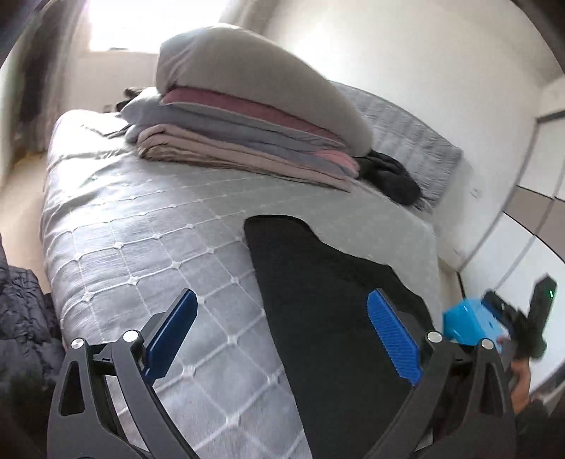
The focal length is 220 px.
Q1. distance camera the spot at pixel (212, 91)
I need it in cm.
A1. 53.0 cm.

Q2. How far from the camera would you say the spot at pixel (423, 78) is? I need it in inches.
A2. 52.1 in.

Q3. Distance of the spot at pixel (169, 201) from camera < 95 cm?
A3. Yes.

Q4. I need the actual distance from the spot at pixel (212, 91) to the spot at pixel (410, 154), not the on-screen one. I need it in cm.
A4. 170.6 cm.

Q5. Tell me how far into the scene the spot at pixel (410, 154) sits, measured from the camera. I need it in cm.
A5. 157.5 cm.

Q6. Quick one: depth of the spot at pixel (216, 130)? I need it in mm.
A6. 615 mm.

